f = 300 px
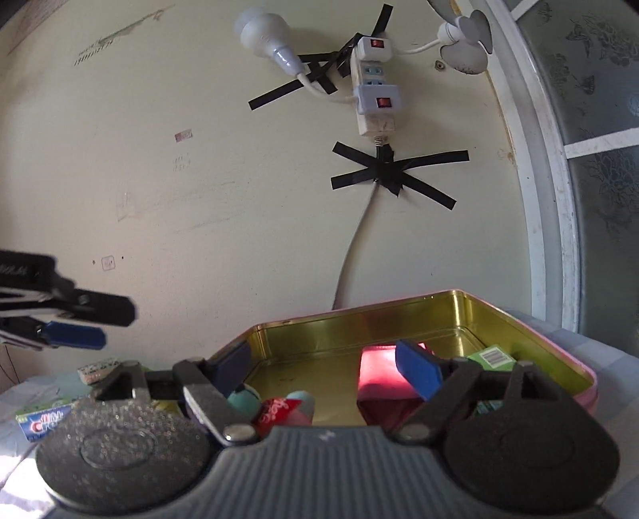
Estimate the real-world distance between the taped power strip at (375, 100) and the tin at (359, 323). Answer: 30.5 cm
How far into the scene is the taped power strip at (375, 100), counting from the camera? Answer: 34.1 cm
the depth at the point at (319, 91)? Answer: 33.4 cm
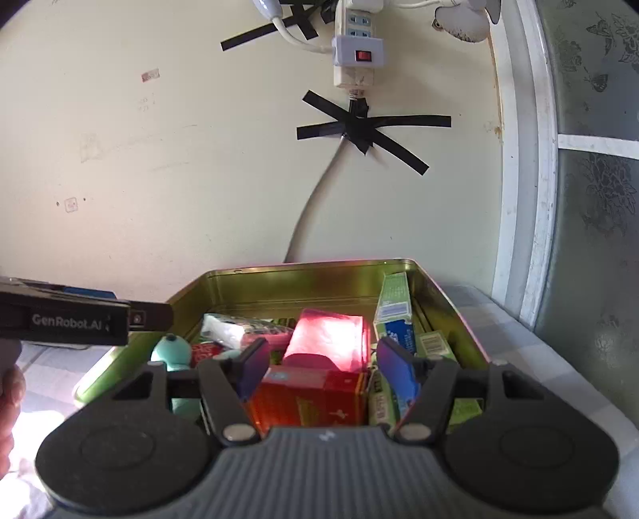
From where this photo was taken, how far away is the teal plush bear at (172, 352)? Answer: 19.7 cm
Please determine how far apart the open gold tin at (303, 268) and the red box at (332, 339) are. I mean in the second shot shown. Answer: 16.6 cm
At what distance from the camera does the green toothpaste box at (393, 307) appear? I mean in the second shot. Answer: 23.6 cm
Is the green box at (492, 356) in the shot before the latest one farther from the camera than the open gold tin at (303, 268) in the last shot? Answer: no
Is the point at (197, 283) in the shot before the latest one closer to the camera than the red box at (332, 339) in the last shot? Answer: no
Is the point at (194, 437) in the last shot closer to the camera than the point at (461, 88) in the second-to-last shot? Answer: yes
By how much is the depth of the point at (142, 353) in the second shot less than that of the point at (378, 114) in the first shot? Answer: 14.2 cm
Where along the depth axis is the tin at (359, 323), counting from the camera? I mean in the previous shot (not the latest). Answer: 40.5 cm
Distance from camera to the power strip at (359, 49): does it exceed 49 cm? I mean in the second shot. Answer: no
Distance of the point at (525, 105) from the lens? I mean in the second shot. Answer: 33.3 cm
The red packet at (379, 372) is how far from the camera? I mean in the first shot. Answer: 23.0 cm
